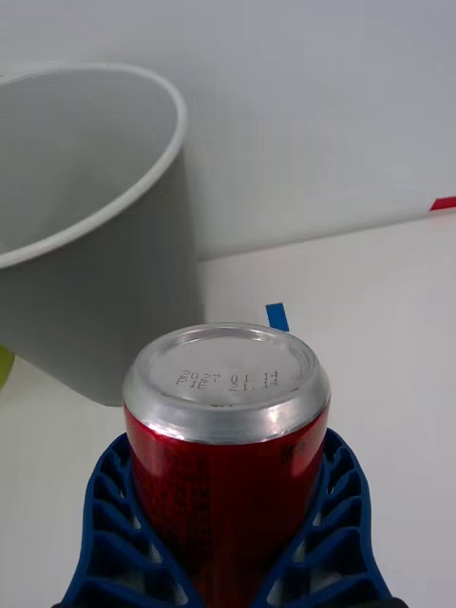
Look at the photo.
(1) Please tell me whether pixel (36, 180) or pixel (159, 199) is farther from the camera. Answer in a sentence.
Solution: That would be pixel (36, 180).
(2) What's the 3D distance pixel (53, 412) to pixel (398, 186)? Answer in a sentence.
Solution: The distance is about 44.2 cm.
(3) What's the distance from my viewpoint to pixel (356, 341)? Answer in a sentence.
Solution: Pixel (356, 341) sits about 37.1 cm away.
(4) how far is it pixel (197, 116) to pixel (36, 180)
Tell me briefly.
Solution: roughly 15.1 cm
(5) Which is nearer to the camera, would you say: pixel (398, 186) or pixel (197, 116)? Answer in a sentence.
Solution: Pixel (197, 116) is nearer the lens.
(6) Could you estimate how far pixel (53, 412) is from the camera? Tell me briefly.
Solution: About 36.4 cm.
